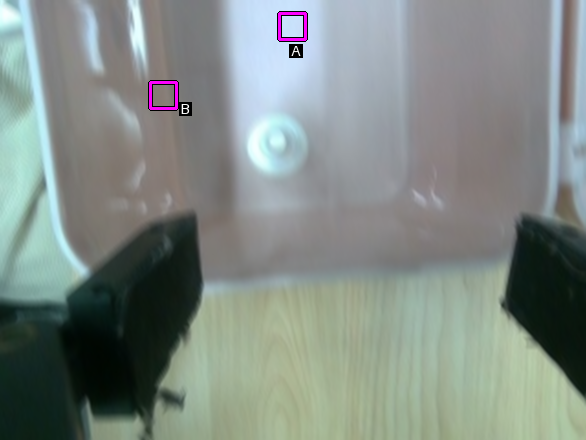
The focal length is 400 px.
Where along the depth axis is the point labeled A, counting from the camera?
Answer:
Roughly 23.1 cm.
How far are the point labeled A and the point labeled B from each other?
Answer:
roughly 8.5 cm
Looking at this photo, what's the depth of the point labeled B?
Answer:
The camera is 23.3 cm from the point labeled B.
